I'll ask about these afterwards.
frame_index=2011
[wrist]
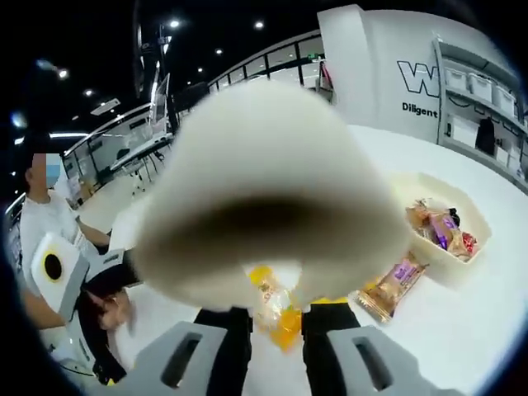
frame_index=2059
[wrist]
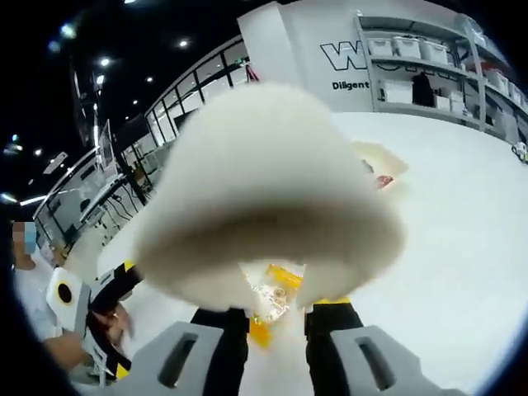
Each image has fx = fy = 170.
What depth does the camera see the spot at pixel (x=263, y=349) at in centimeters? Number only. 11.6
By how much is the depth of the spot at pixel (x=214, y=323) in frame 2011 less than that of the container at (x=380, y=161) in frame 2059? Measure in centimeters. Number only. 21.0
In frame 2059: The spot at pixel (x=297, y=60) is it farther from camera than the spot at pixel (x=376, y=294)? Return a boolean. true
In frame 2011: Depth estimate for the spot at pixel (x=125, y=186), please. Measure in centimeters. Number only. 278.9
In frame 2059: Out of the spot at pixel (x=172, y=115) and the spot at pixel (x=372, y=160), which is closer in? spot at pixel (x=372, y=160)
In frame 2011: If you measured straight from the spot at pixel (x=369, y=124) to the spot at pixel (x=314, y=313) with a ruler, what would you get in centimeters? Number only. 253.2
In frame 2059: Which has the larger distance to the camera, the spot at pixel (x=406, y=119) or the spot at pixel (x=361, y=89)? spot at pixel (x=361, y=89)
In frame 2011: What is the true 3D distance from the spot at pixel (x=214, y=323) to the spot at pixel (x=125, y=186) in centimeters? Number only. 424.2
